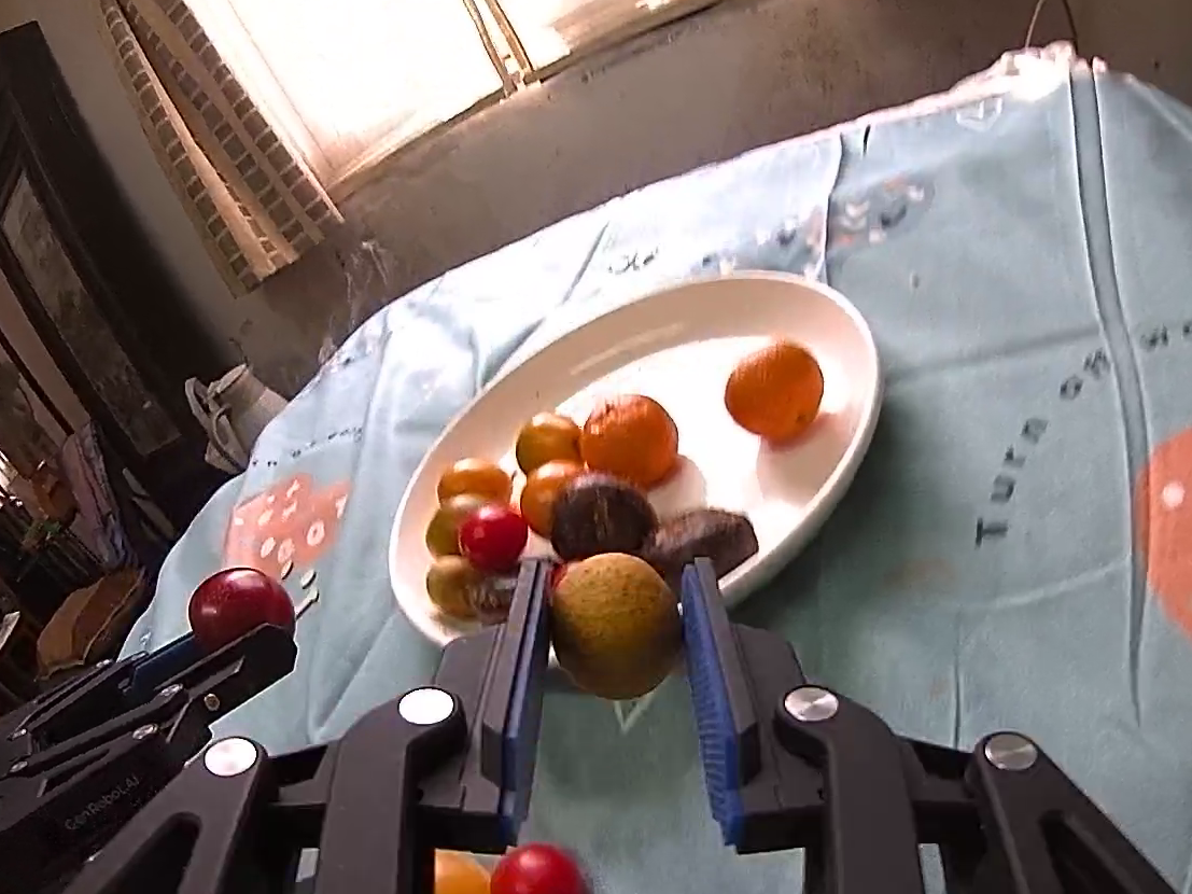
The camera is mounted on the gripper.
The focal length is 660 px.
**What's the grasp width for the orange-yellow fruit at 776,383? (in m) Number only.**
0.04

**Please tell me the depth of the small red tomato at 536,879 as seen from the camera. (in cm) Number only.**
16

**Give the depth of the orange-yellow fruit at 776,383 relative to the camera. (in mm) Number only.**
268

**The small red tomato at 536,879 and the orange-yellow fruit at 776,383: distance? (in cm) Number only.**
21

